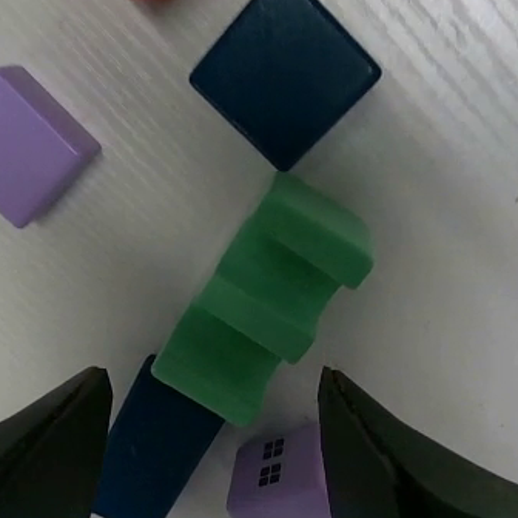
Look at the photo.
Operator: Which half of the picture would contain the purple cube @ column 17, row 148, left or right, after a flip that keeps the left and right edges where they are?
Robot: Left
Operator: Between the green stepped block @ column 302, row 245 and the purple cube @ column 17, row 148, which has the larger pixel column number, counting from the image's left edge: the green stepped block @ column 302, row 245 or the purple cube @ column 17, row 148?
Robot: The green stepped block
